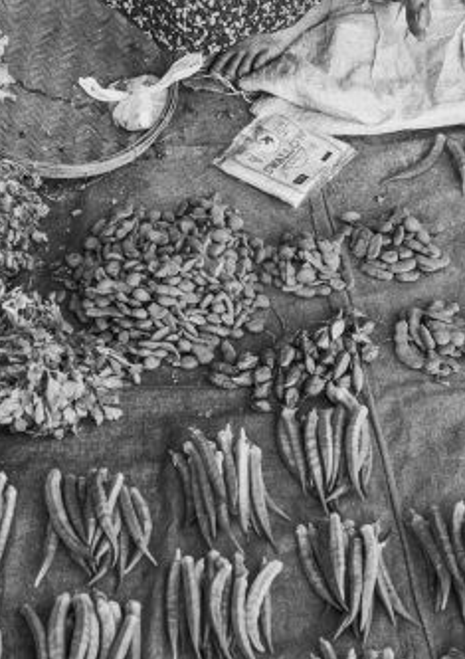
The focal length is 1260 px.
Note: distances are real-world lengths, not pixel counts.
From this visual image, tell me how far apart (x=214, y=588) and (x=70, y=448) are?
600mm

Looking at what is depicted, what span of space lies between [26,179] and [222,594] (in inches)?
56.9

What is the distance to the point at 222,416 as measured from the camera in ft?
12.1

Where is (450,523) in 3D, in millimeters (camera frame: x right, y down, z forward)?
(599, 535, 3570)

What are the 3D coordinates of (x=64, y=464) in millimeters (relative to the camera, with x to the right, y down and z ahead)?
(-474, 379, 3541)

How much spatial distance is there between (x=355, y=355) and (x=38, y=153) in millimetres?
1179

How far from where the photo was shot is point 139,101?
4.08m

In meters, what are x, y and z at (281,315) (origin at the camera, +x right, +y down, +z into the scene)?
(0.15, -0.04, 3.94)

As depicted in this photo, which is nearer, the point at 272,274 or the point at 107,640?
the point at 107,640

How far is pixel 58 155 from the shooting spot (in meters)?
4.00

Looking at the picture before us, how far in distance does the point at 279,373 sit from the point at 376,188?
884 mm

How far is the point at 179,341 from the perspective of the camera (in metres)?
3.76

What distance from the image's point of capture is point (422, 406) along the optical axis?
12.4 ft

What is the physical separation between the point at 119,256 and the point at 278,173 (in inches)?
27.6

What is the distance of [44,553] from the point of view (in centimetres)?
335

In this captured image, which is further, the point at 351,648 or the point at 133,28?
the point at 133,28

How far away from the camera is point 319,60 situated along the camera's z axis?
439 centimetres

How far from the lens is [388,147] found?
14.4 ft

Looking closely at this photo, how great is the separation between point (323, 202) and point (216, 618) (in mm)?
1544

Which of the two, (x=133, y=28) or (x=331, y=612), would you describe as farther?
(x=133, y=28)

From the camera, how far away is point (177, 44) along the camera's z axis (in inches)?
162
